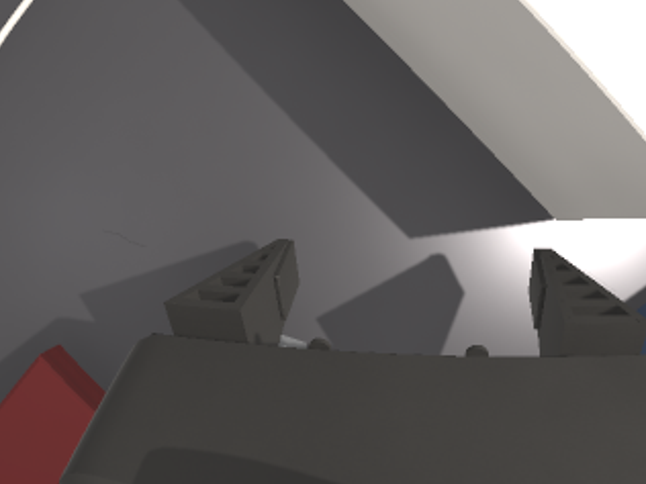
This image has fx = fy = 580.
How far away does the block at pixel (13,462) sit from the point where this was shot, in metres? 0.167 m
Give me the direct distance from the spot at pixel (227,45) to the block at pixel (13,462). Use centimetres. 15.6 cm
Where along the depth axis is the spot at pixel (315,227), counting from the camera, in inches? 7.5 in
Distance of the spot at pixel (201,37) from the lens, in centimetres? 18.6 cm
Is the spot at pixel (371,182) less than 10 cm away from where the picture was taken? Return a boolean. false
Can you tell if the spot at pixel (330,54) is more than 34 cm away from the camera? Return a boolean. false
